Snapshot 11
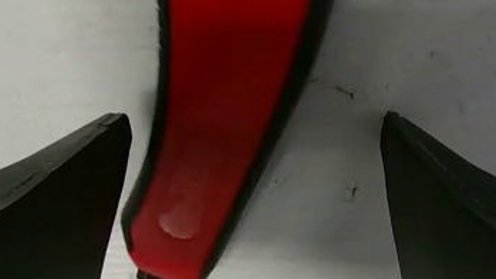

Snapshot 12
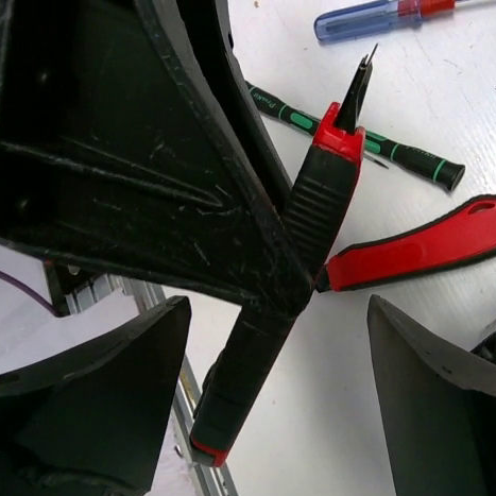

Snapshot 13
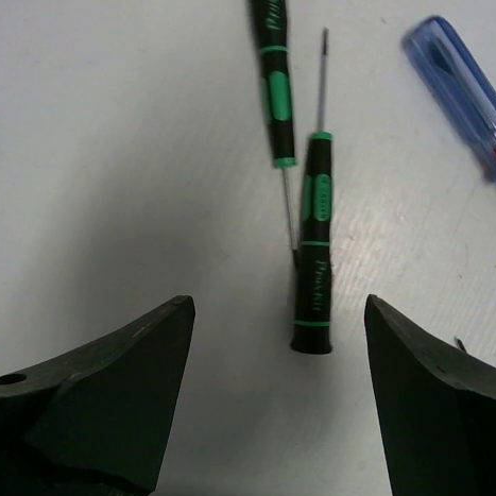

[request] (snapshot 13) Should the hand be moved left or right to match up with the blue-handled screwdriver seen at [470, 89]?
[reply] Right, judging by the image.
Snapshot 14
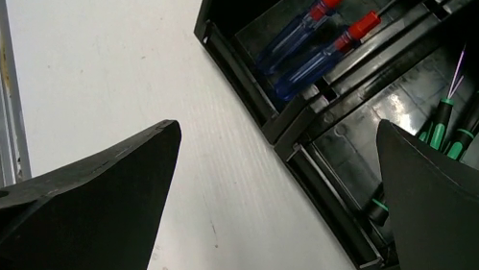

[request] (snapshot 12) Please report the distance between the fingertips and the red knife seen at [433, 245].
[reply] Roughly 157 mm.
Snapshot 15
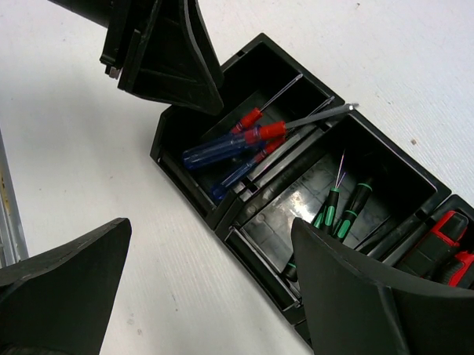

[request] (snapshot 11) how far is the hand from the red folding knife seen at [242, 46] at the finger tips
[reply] My estimate: 35 mm.
